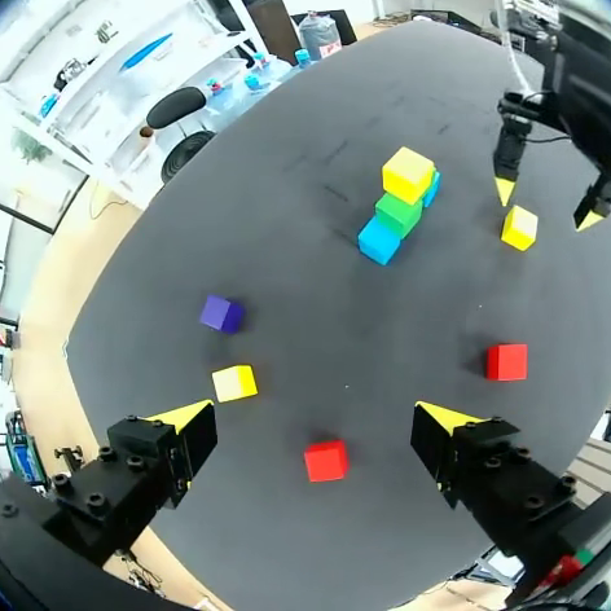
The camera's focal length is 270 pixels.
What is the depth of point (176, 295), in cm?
31.9
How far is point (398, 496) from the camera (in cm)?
20.7
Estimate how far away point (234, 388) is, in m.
0.241
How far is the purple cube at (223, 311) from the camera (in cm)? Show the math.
Actual size ~ 3.4 cm
Edge pixels: (217, 331), (228, 299)
Size in the image = sqrt((228 - 217)**2 + (331 - 299)**2) = 34 px
Distance = focal length * actual size / size in the image = 270 * 3.4 / 34 = 27.0 cm
